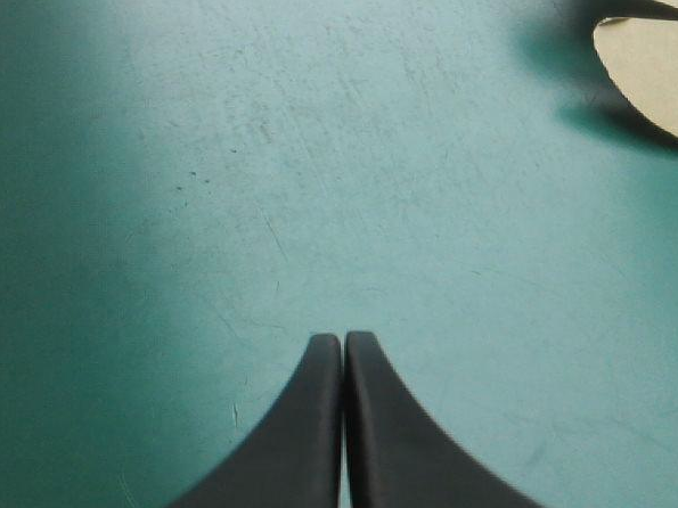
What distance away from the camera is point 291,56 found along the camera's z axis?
387mm

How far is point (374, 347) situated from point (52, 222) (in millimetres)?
257

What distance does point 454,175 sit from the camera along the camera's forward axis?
13.70 inches

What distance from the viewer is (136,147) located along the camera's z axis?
0.334 meters

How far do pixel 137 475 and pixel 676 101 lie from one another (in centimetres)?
38.9

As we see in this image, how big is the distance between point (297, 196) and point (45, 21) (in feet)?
0.728

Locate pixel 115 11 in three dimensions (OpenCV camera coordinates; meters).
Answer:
(-0.156, -0.170, 0.391)

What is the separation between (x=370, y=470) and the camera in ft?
0.235

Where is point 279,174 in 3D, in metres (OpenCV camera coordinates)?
(-0.035, -0.048, 0.335)

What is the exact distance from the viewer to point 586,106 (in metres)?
0.391

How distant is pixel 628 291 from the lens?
318mm

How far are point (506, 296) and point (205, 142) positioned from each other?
198mm

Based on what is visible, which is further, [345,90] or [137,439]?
[345,90]

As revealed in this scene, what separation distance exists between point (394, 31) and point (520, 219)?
0.176 metres

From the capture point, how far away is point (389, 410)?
8.6 centimetres

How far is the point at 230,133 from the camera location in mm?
347

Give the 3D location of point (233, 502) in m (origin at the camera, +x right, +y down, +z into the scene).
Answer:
(-0.012, 0.027, 0.064)

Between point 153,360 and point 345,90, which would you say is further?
point 345,90

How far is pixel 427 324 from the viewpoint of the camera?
0.970 feet

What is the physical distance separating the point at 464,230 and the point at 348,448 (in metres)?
0.237
